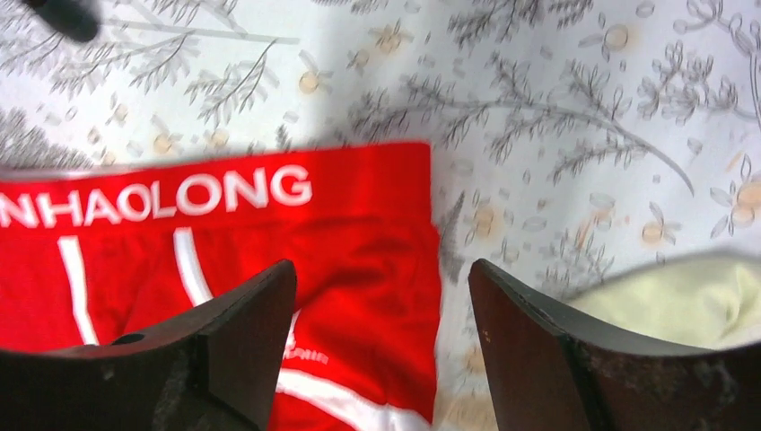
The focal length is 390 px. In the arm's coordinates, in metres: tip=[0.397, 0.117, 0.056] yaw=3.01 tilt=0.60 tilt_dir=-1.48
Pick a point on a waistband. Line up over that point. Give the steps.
Waistband: at (360, 181)
Spot straight below the gripper: (395, 232)
Error right in the image ≈ -0.018 m
Error up in the image ≈ 0.024 m
Image right, in the arm's axes = (cos(yaw), sin(yaw)) = (cos(3.01), sin(3.01)) = (-0.991, 0.131)
Image up, in the arm's axes = (-sin(yaw), cos(yaw)) = (-0.131, -0.991)
Move = error right × image right + error up × image up = -0.018 × (-0.991, 0.131) + 0.024 × (-0.131, -0.991) = (0.015, -0.026) m
New position = tip + move = (0.397, 0.117) + (0.015, -0.026) = (0.412, 0.091) m
Distance to move = √(0.015² + (-0.026)²) = 0.030 m
Lined up already (within 0.02 m)? 0.030 ≥ 0.02, so no
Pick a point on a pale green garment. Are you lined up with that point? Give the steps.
Pale green garment: at (688, 303)
Spot straight below the gripper: (395, 232)
Error right in the image ≈ 0.135 m
Error up in the image ≈ -0.027 m
Image right, in the arm's axes = (cos(yaw), sin(yaw)) = (cos(3.01), sin(3.01)) = (-0.991, 0.131)
Image up, in the arm's axes = (-sin(yaw), cos(yaw)) = (-0.131, -0.991)
Move = error right × image right + error up × image up = 0.135 × (-0.991, 0.131) + (-0.027) × (-0.131, -0.991) = (-0.130, 0.044) m
New position = tip + move = (0.397, 0.117) + (-0.130, 0.044) = (0.267, 0.161) m
Distance to move = √((-0.130)² + 0.044²) = 0.137 m
Lined up (within 0.02 m)? 0.137 ≥ 0.02, so no
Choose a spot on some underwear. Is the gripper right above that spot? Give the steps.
Underwear: at (135, 242)
Spot straight below the gripper: (395, 232)
Error right in the image ≈ -0.151 m
Error up in the image ≈ -0.014 m
Image right, in the arm's axes = (cos(yaw), sin(yaw)) = (cos(3.01), sin(3.01)) = (-0.991, 0.131)
Image up, in the arm's axes = (-sin(yaw), cos(yaw)) = (-0.131, -0.991)
Move = error right × image right + error up × image up = -0.151 × (-0.991, 0.131) + (-0.014) × (-0.131, -0.991) = (0.151, -0.006) m
New position = tip + move = (0.397, 0.117) + (0.151, -0.006) = (0.548, 0.111) m
Distance to move = √(0.151² + (-0.006)²) = 0.151 m
Lined up (within 0.02 m)? 0.151 ≥ 0.02, so no
